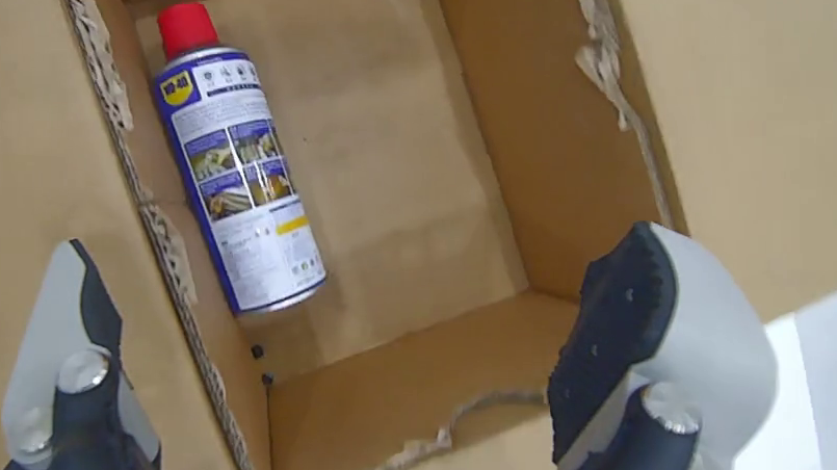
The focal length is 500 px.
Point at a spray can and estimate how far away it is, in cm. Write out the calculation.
Position in the image: (236, 166)
Opposite edges: (178, 4), (283, 308)
Size in pixels = sqrt((283 - 178)**2 + (308 - 4)**2) = 322 px
Actual size ~ 19.5 cm
Distance = focal length * actual size / size in pixels = 500 * 19.5 / 322 = 30.3 cm
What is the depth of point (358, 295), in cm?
36.5
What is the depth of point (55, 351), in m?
0.088
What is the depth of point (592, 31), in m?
0.238
